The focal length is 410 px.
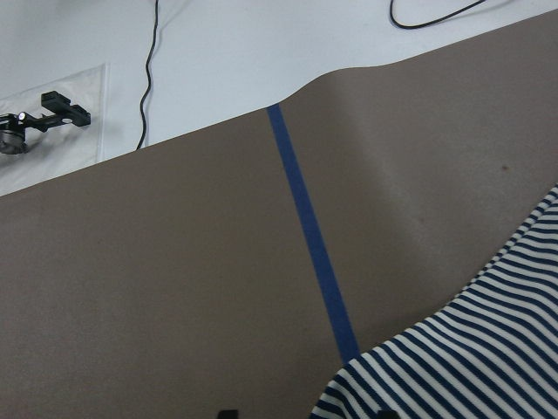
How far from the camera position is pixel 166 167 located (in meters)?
0.308

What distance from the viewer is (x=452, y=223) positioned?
233 millimetres

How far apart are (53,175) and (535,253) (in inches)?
19.50

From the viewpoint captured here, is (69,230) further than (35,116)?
No

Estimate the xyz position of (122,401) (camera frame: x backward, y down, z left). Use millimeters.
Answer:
(-223, 105, 86)

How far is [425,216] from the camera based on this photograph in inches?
9.43

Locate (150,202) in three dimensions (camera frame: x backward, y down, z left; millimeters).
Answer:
(-293, -6, 93)

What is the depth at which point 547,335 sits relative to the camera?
18.1cm

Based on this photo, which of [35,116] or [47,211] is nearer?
[47,211]

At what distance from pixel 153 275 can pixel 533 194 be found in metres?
0.234

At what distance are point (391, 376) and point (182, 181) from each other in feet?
0.633

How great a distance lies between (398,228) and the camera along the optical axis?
0.239 metres

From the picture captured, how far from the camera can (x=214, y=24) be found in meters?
0.581

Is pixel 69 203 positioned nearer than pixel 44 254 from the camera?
No

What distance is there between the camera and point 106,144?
0.497 m

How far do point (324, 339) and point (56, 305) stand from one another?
0.582 ft

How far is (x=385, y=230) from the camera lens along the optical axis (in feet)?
0.789

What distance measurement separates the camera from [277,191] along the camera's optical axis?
0.896 ft

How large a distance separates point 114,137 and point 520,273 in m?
0.457

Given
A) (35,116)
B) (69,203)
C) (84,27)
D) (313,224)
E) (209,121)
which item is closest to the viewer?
(313,224)

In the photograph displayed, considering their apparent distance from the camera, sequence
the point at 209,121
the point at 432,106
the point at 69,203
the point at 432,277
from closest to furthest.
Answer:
the point at 432,277
the point at 432,106
the point at 69,203
the point at 209,121

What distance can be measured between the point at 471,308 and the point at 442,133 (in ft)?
0.397

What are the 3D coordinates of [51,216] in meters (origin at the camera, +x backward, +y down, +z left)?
(-0.308, 0.004, 0.174)
